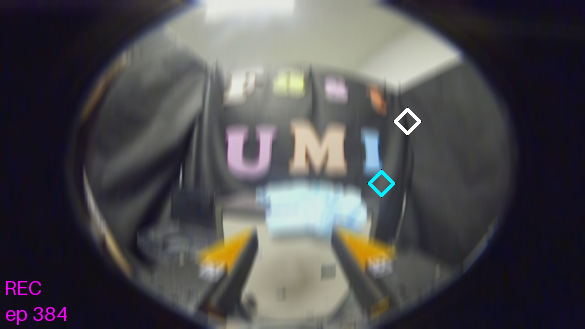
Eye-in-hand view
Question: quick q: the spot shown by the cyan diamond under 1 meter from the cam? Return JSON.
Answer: {"answer": true}

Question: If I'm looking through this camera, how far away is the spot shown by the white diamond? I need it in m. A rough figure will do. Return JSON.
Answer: {"answer_m": 0.88}

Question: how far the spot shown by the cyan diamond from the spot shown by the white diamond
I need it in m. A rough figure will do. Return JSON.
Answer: {"answer_m": 0.66}

